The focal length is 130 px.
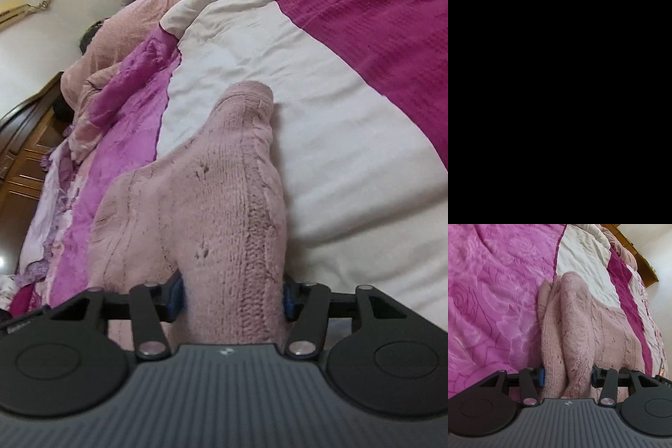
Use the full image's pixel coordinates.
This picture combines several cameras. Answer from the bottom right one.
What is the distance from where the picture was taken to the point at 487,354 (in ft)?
0.412

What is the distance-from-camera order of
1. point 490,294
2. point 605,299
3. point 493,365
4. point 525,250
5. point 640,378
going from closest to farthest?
1. point 640,378
2. point 493,365
3. point 490,294
4. point 525,250
5. point 605,299

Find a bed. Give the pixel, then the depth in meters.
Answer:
(481,300), 0.139 meters

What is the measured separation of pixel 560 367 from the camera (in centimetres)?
13.1

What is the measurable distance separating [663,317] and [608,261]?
158.7 centimetres

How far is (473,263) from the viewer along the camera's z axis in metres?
0.142

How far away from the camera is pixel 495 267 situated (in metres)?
0.169

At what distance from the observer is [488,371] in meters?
0.120

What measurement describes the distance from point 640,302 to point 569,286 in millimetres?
654

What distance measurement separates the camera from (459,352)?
0.343 ft

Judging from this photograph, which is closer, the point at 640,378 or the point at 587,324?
the point at 640,378

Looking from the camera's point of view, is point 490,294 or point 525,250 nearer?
point 490,294

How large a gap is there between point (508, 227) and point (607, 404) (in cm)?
38.6

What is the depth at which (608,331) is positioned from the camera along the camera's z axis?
0.686 feet

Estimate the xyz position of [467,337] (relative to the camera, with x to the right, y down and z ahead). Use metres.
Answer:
(-0.100, 0.002, 0.116)

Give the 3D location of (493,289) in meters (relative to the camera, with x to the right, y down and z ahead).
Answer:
(-0.093, -0.063, 0.156)

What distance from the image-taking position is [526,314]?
17.6cm

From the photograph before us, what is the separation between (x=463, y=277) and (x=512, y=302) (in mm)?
84
